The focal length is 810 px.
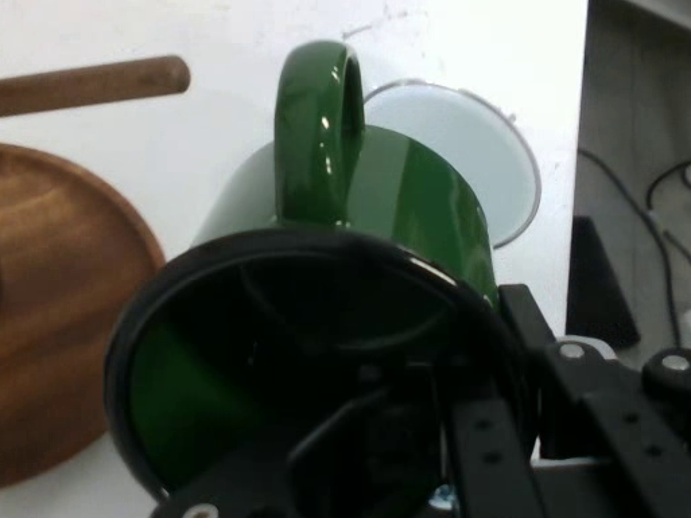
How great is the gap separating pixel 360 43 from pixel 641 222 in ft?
2.966

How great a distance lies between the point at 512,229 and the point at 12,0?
265mm

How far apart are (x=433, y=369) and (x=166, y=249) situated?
0.227m

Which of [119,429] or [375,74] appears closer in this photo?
[119,429]

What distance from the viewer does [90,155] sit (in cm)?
37.1

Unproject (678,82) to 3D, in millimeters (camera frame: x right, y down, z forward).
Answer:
(586, -312, 1427)

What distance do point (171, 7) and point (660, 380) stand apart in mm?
357

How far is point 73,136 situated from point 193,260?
25.2cm

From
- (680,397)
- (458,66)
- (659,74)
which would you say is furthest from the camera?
(659,74)

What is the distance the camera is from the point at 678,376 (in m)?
0.141

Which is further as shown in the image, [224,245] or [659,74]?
[659,74]

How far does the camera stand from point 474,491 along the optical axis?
0.104 m

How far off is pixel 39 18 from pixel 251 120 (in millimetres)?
112

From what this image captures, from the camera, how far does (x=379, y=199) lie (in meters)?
0.161

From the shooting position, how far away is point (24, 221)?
1.117 feet

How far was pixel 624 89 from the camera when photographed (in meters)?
1.380

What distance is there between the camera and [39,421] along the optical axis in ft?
1.004

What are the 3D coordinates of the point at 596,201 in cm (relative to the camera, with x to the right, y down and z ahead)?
(38.3, -8.9, 124.0)

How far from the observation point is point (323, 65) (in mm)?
163

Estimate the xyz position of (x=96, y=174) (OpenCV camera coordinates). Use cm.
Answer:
(-11.1, -3.8, 36.7)

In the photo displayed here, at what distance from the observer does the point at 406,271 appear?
0.474 ft

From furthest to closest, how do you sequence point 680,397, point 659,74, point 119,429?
point 659,74, point 119,429, point 680,397

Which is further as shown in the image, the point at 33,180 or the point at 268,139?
the point at 268,139
